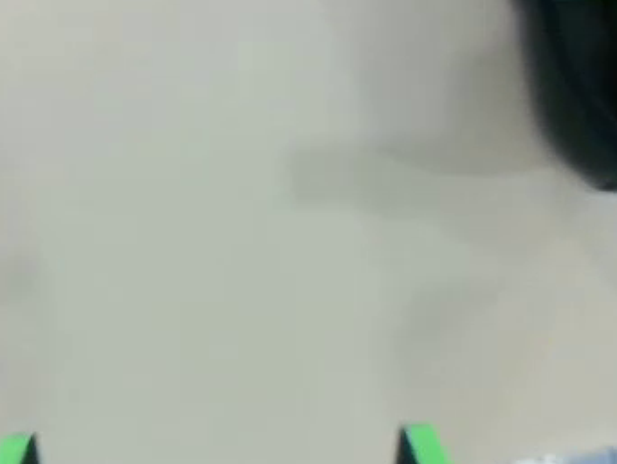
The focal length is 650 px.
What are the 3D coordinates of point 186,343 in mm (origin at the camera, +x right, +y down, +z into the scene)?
(-69, 64, 368)

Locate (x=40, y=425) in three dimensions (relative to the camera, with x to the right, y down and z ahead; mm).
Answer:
(-176, 129, 397)

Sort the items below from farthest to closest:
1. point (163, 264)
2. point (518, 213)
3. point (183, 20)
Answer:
point (163, 264) > point (518, 213) > point (183, 20)

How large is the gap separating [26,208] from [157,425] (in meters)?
0.156

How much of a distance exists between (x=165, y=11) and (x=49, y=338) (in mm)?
207

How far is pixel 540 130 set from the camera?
316 mm

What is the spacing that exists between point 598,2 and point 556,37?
0.057 m

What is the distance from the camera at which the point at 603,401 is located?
36.3 cm

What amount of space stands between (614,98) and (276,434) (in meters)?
0.266

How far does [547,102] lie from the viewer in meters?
0.256

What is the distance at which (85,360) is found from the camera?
1.237 ft

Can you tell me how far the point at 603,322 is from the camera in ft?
1.138

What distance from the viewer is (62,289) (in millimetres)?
362

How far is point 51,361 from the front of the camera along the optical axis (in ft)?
1.245

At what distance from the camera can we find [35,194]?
34.4cm

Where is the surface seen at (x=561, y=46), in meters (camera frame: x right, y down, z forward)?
(0.096, -0.069, 0.226)

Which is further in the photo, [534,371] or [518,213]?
[534,371]

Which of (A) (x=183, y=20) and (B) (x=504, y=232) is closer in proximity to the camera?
(A) (x=183, y=20)

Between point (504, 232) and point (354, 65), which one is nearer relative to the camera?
point (354, 65)

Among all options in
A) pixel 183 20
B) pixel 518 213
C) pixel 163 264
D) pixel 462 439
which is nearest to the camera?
pixel 183 20

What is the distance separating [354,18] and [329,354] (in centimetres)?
18.1

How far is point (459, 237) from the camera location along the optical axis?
33.7 centimetres

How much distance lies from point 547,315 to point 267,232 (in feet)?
0.530
